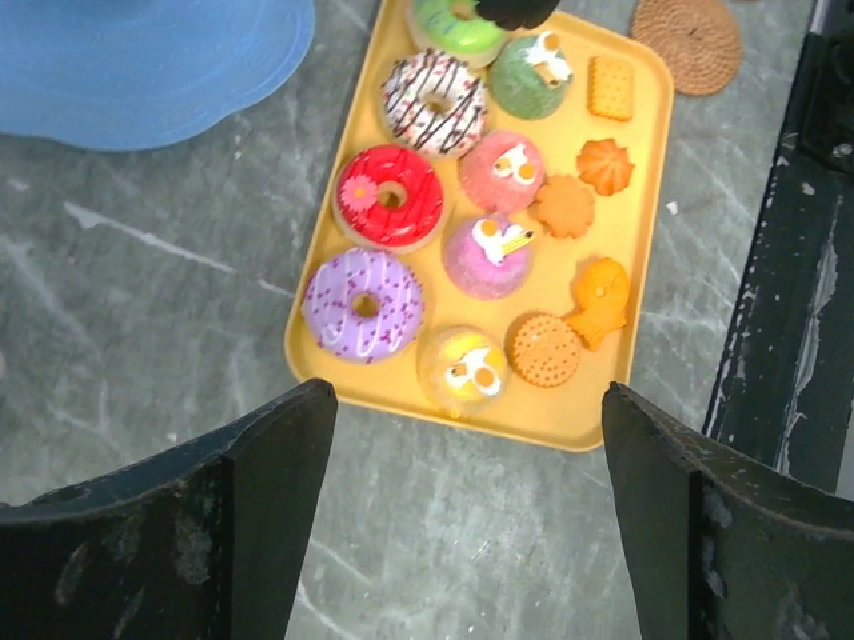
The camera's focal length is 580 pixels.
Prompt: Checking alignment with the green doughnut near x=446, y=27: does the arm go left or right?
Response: I'm going with left.

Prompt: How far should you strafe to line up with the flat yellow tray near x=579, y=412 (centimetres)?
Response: About 6.5cm right.

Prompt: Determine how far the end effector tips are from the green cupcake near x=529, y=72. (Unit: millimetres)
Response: My estimate: 300mm.

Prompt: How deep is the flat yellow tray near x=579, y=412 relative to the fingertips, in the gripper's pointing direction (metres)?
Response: 0.118m or so.

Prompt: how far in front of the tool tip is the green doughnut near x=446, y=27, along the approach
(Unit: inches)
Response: Roughly 11.9in.

